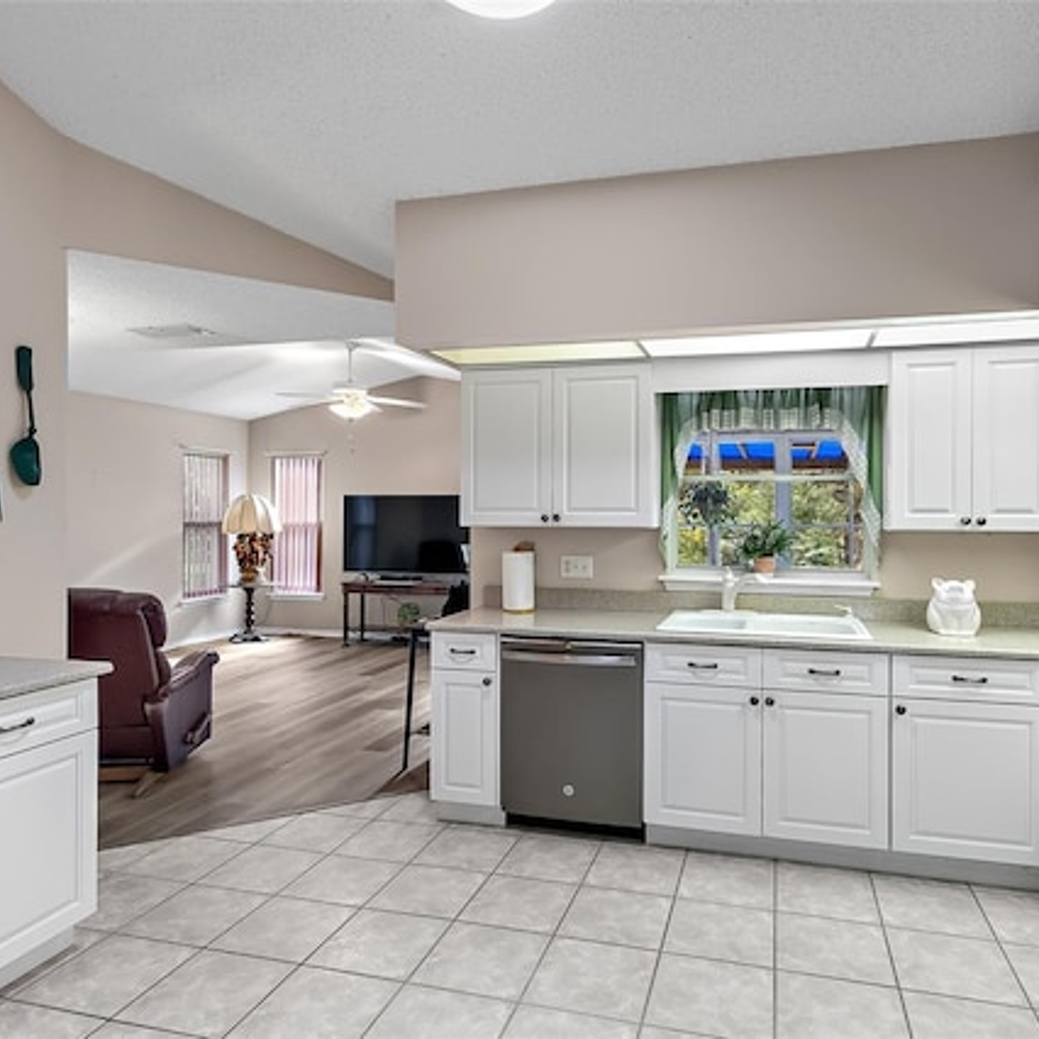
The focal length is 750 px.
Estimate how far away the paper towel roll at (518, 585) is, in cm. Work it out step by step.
Endpoints: (518, 550), (518, 613)
Physical size ≈ 30.6 cm
Size in pixels = 613 - 550 = 63 px
Depth = focal length · physical size / size in pixels = 750 · 30.6 / 63 = 364.3 cm
